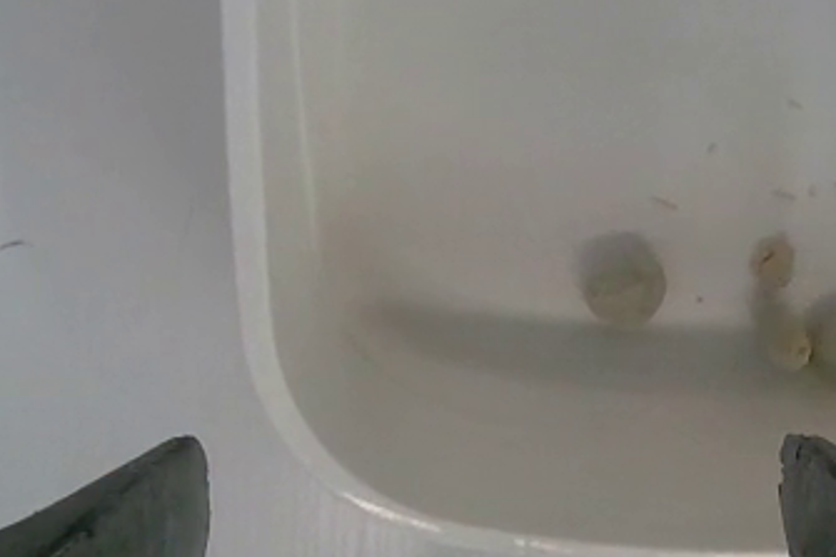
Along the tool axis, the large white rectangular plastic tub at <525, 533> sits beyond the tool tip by 6.6 centimetres.
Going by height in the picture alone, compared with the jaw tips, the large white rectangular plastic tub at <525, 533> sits lower.
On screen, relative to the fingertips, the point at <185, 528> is lower.
